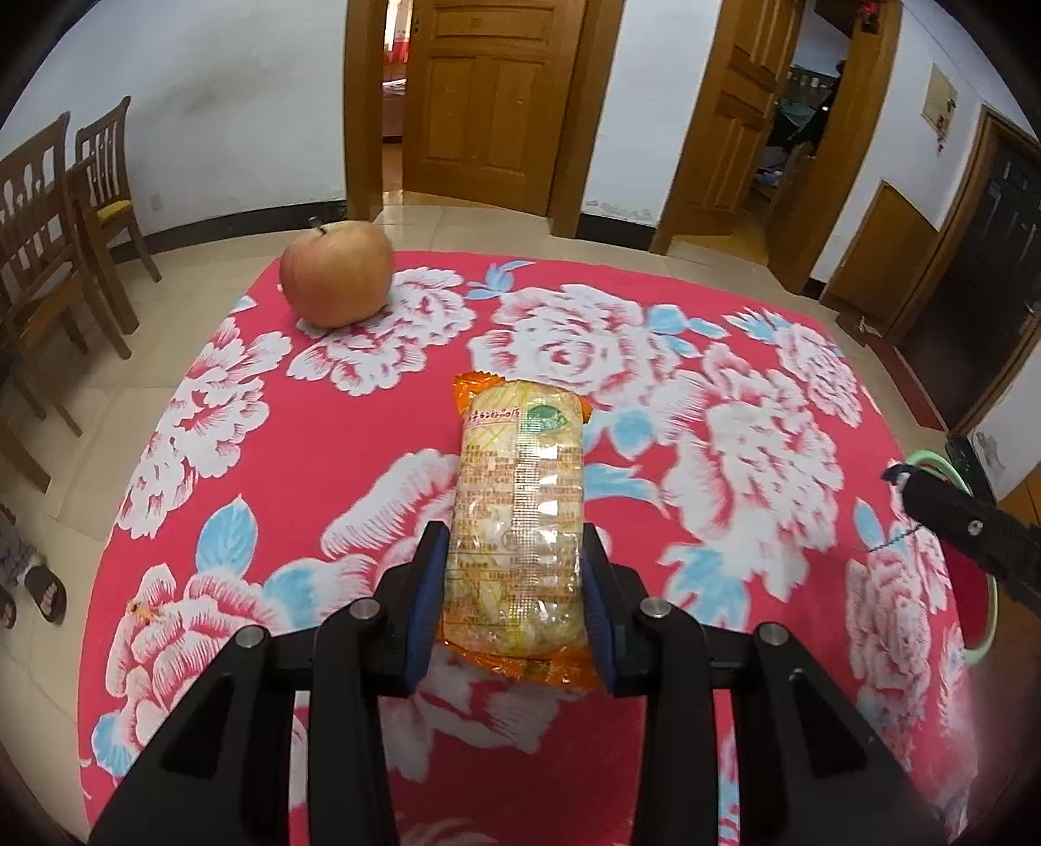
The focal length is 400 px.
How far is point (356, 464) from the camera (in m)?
0.168
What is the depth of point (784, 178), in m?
2.135
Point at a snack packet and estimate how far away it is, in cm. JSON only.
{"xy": [511, 615], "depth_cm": 10.0}
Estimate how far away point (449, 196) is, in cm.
173.8
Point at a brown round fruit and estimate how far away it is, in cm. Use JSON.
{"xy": [334, 274], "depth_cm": 18.9}
